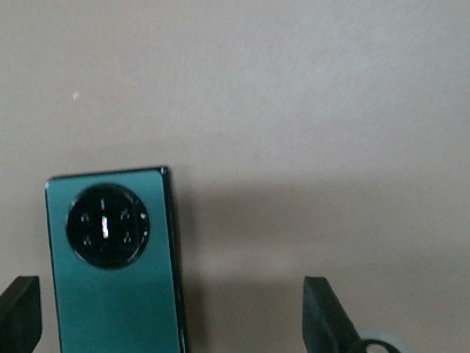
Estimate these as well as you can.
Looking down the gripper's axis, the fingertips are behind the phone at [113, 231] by 7.6 cm.
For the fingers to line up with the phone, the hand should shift 3.7 cm left.
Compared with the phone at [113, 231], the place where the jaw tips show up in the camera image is lower.
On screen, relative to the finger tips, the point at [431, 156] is higher.
